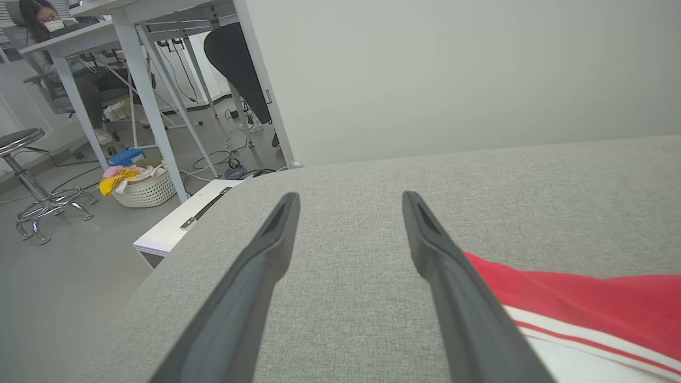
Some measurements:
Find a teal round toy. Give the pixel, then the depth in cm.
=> not visible
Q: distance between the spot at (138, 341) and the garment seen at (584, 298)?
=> 39.0cm
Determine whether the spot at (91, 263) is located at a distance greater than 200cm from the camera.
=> no
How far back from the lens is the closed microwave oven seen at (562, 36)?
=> not in view
